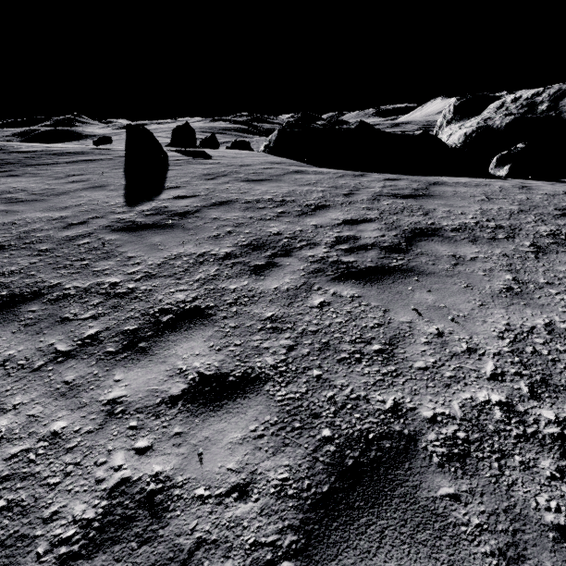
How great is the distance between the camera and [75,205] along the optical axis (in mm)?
6601

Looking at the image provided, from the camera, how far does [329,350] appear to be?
262 centimetres

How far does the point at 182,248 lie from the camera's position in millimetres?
4601

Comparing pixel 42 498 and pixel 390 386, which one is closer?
pixel 42 498

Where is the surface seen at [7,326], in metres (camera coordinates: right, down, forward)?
(-2.83, 0.44, 3.02)

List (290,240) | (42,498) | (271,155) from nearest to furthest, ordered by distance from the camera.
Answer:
(42,498) → (290,240) → (271,155)

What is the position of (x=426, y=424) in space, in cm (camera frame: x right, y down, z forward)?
(96, 95, 200)

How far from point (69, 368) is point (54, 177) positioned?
31.2 feet

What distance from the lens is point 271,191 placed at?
736 centimetres

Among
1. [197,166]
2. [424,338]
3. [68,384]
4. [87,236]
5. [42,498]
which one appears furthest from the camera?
[197,166]

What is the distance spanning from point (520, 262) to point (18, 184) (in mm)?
11997

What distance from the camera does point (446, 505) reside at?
1.59m

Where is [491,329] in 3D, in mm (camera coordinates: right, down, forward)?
(1957, 437, 2799)

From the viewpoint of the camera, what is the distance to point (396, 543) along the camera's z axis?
146 centimetres

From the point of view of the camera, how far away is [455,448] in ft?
6.09

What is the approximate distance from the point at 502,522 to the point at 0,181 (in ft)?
42.2

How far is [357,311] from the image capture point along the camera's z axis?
10.2 feet

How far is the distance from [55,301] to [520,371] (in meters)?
4.66

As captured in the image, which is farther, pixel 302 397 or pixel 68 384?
pixel 68 384

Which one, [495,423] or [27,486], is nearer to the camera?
[27,486]

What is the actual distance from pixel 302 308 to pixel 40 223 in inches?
224

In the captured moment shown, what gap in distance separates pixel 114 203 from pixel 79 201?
970 mm

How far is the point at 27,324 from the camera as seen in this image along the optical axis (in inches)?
120
